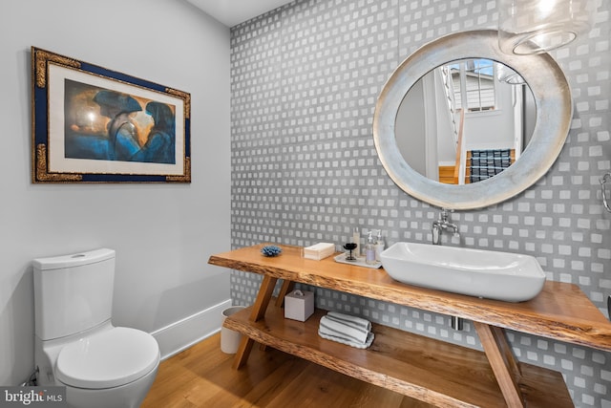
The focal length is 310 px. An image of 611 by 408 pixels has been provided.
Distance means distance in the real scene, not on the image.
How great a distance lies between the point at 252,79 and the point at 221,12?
562 millimetres

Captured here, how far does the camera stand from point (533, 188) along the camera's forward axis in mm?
1600

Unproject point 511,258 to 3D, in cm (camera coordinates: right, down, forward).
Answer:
(102, 27, 156)

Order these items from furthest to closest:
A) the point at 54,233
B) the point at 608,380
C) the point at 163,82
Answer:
the point at 163,82
the point at 54,233
the point at 608,380

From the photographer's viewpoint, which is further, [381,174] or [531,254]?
[381,174]

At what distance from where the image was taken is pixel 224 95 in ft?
9.06

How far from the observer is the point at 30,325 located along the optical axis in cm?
169

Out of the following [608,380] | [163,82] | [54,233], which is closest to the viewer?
[608,380]

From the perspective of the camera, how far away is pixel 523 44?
136 cm

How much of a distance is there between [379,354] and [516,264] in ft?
2.72

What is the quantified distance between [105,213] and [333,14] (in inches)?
79.3

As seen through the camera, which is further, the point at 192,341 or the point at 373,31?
the point at 192,341

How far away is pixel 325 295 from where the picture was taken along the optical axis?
228cm

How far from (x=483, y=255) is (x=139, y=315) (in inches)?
87.0

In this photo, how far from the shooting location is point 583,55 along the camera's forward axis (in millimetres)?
1473

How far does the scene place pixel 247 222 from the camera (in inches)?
108

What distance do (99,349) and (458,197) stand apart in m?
2.04

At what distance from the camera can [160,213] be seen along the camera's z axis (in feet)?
7.55

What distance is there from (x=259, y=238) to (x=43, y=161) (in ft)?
4.90

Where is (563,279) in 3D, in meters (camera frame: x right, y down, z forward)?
(1.27, 0.37, 1.55)

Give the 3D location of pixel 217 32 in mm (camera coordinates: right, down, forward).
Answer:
(-752, -1455, 2674)

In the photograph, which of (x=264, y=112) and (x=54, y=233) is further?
(x=264, y=112)

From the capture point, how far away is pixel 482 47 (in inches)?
66.3
